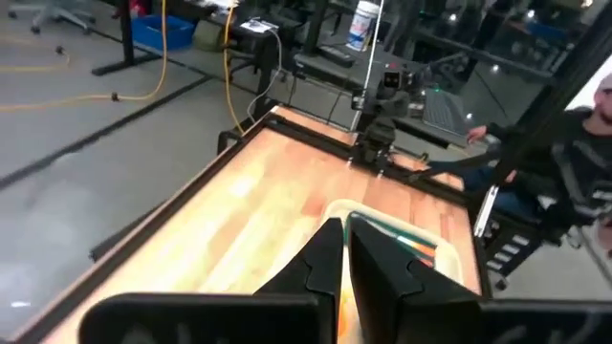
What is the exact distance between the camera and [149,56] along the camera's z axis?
333.2cm

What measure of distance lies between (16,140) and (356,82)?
2.148m

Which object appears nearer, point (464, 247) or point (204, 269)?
point (204, 269)

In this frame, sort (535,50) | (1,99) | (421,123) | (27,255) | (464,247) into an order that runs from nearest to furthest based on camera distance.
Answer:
(464,247) → (421,123) → (27,255) → (1,99) → (535,50)

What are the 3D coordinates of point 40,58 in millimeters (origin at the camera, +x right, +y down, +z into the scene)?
(-2398, -1040, 2742)

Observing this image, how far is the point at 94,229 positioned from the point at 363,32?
1704 mm

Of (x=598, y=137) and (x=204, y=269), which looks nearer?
(x=204, y=269)

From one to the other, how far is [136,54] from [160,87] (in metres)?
0.752

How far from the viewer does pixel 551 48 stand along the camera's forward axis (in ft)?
9.607

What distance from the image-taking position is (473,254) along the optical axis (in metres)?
0.830

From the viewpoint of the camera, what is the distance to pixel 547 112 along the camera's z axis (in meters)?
0.792

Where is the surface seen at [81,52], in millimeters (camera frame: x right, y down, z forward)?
(-2247, -1217, 3031)

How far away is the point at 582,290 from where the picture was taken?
7.328ft

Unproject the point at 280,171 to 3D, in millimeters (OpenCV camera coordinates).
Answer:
(-82, -10, 902)

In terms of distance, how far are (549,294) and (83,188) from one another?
3069 millimetres

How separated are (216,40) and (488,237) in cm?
383.2

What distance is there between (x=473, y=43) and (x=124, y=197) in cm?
349.9

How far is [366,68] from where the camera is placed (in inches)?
54.66

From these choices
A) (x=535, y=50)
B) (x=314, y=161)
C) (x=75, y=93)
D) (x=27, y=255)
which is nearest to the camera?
(x=314, y=161)

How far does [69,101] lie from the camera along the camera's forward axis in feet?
7.794

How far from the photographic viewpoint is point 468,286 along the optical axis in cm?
73.8

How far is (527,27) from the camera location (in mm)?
2974

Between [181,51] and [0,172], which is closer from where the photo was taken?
[0,172]
